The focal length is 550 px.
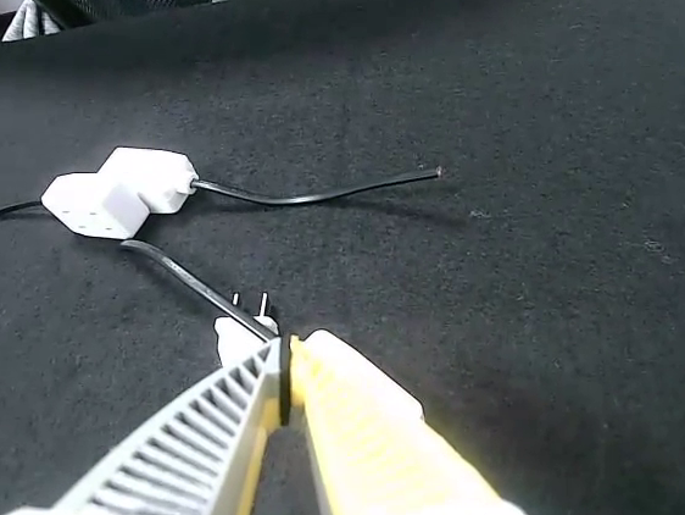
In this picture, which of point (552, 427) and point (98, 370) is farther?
point (98, 370)

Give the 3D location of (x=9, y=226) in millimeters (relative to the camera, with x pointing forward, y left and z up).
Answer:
(304, 187, 18)

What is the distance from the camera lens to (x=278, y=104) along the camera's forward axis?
0.319 m

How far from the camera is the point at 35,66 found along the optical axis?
0.414 m

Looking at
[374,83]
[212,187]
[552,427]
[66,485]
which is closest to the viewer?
[552,427]

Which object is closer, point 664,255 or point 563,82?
point 664,255

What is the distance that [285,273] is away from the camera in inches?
9.53

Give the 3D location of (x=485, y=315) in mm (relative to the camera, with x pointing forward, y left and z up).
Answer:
(210, -53, -22)

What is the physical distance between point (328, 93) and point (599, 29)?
0.474 feet

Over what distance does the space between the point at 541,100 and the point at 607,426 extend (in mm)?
161

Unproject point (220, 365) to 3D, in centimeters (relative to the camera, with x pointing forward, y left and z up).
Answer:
(22.1, 4.9, -4.4)

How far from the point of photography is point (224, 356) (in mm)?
210

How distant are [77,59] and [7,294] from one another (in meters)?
0.216

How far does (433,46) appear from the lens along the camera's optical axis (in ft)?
1.051

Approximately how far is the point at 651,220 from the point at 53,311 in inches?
10.32

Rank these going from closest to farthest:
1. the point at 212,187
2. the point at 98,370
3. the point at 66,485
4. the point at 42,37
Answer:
1. the point at 66,485
2. the point at 98,370
3. the point at 212,187
4. the point at 42,37

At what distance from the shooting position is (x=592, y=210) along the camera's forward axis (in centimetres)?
22.9

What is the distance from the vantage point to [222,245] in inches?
10.27

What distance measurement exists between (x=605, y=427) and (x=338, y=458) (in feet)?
0.396

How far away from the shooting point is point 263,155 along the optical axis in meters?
0.295

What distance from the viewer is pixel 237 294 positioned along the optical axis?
240mm

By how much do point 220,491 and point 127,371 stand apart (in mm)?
163

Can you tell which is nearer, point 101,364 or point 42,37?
point 101,364
